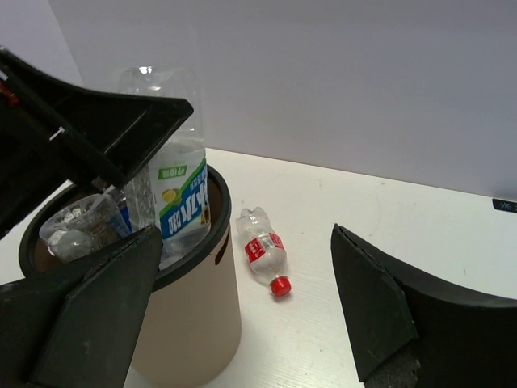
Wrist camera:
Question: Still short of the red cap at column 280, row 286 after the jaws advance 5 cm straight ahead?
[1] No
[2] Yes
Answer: 2

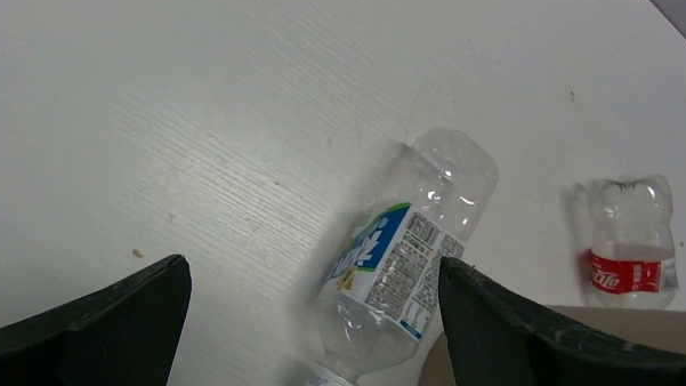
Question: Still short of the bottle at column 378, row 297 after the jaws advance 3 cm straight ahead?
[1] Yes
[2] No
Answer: 1

